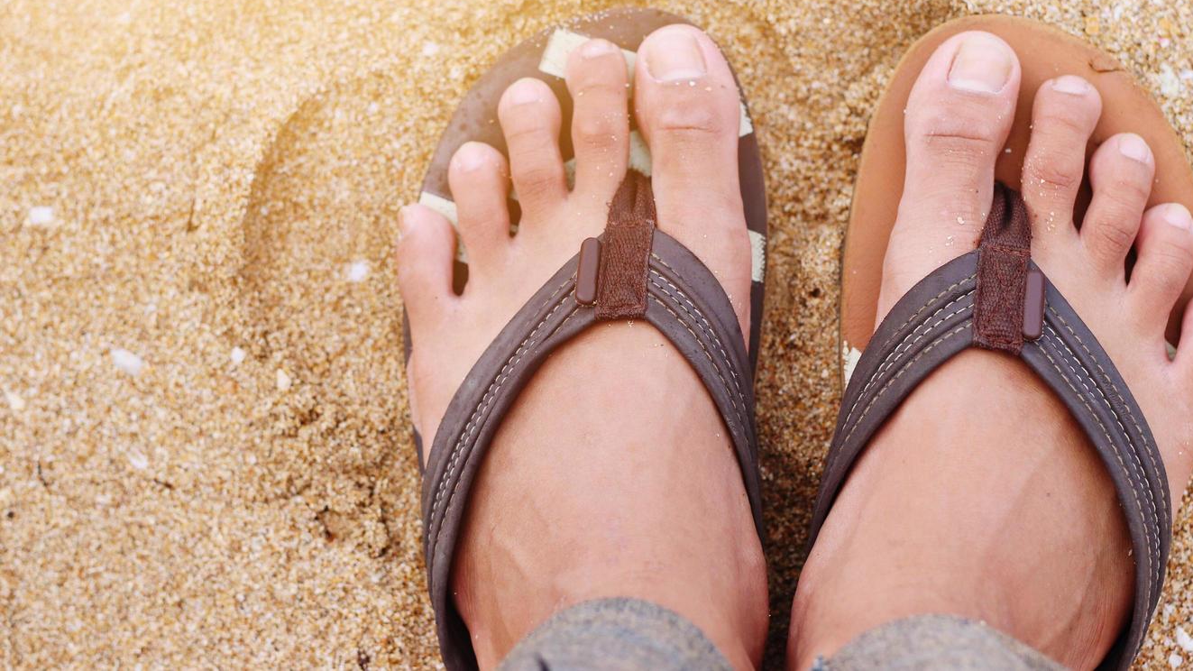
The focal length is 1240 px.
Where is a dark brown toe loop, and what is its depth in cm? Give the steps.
Pixel: (1004, 273)
Edges: (998, 351), (1007, 188)
Span in pixels = √((1007 - 998)² + (351 - 188)²) = 163 px
True span ≈ 4.6 cm
Depth = focal length × true span / span in pixels = 1240 × 4.6 / 163 = 35.0 cm
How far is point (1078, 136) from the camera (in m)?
0.362
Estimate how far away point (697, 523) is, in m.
0.331
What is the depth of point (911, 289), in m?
0.355
